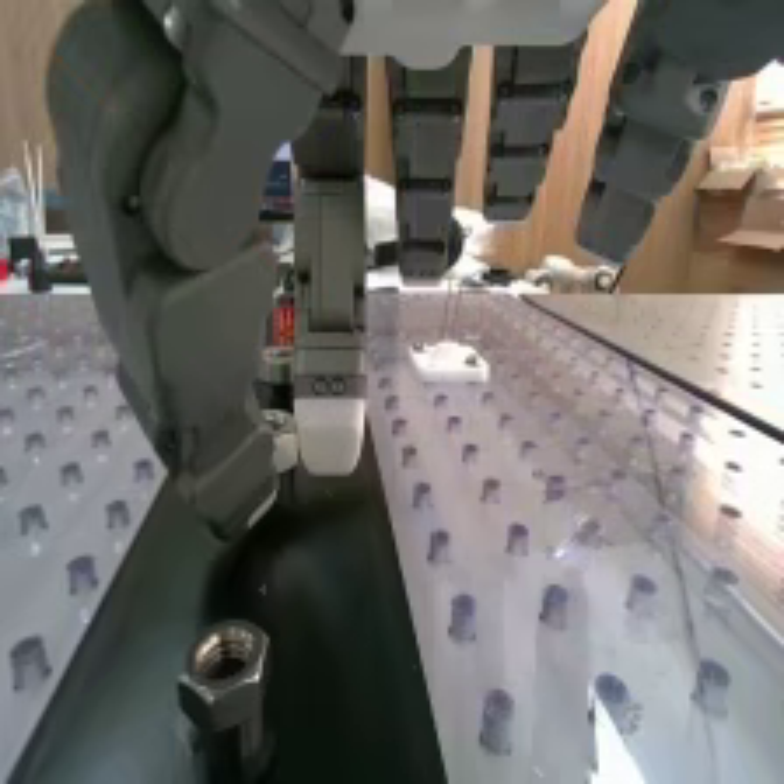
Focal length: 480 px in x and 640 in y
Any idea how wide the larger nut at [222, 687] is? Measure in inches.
0.5 inches
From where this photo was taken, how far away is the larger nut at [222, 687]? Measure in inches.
2.8 inches
